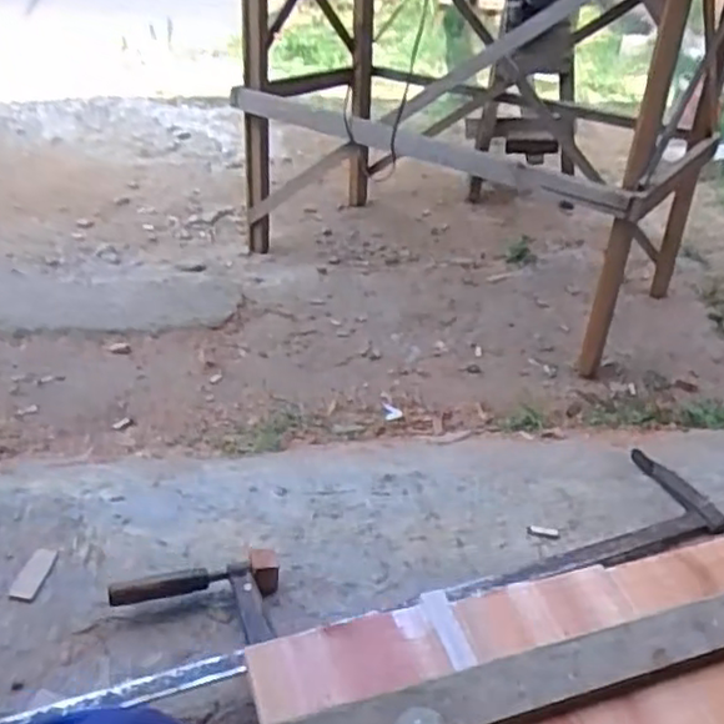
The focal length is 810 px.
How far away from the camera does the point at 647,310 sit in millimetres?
1809

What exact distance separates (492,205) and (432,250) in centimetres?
36.1

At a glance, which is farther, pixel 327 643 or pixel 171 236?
pixel 171 236

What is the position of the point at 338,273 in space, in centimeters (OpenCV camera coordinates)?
(-5.4, -20.5, 190.2)

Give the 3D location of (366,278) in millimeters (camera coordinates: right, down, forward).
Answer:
(10, -194, 1906)

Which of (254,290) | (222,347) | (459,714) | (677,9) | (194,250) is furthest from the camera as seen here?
(194,250)

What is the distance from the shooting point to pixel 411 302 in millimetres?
1824

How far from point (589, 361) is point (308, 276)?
0.648m

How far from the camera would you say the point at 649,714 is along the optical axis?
782 mm

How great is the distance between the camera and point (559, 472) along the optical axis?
124.2 centimetres

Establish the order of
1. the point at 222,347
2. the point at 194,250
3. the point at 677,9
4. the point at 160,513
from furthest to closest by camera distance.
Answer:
the point at 194,250
the point at 222,347
the point at 677,9
the point at 160,513

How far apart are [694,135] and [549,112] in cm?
49.6

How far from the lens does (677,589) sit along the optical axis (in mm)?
913

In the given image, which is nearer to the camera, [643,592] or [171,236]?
[643,592]

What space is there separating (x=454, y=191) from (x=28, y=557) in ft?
5.350

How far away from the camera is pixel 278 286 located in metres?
1.790

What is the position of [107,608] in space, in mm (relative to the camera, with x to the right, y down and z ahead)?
(-303, 294, 950)

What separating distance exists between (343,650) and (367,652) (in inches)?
0.97

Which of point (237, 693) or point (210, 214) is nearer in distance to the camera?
point (237, 693)

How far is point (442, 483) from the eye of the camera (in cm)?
117.6

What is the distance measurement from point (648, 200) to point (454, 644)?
91.3 centimetres

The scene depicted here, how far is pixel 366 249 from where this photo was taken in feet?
6.712

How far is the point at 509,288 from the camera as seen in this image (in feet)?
6.261
